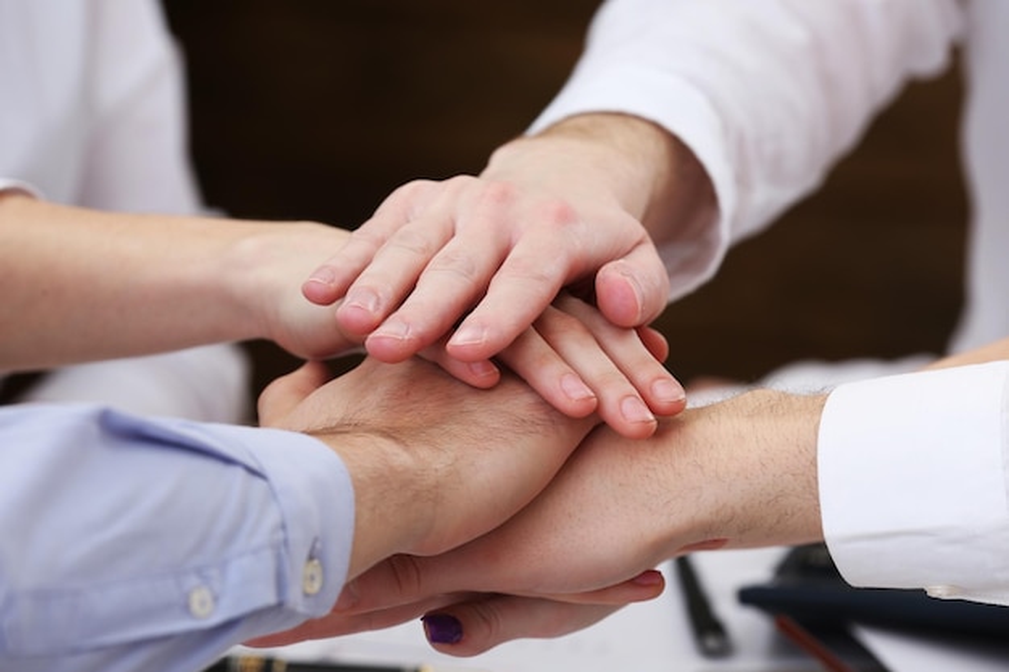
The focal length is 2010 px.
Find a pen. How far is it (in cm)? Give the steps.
Position in the image: (701, 613)
Opposite edges: (679, 556), (719, 656)
Apparent span = sqrt((719 - 679)^2 + (656 - 556)^2) = 108 px
Actual span ≈ 5.5 cm
Distance = focal length * actual span / apparent span = 2010 * 5.5 / 108 = 102.4 cm
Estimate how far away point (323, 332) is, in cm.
101.8
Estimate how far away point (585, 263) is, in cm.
98.6
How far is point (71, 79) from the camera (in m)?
1.47
